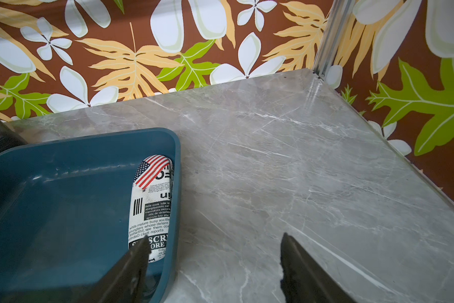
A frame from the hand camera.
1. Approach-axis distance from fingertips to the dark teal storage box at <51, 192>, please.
about 18.9 centimeters
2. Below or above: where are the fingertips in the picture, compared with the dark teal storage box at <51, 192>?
below
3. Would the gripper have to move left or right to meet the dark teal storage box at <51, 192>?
left
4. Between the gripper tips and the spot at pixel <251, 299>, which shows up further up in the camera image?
the gripper tips
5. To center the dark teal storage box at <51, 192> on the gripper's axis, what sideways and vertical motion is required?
left 30.3 centimeters; down 11.9 centimeters
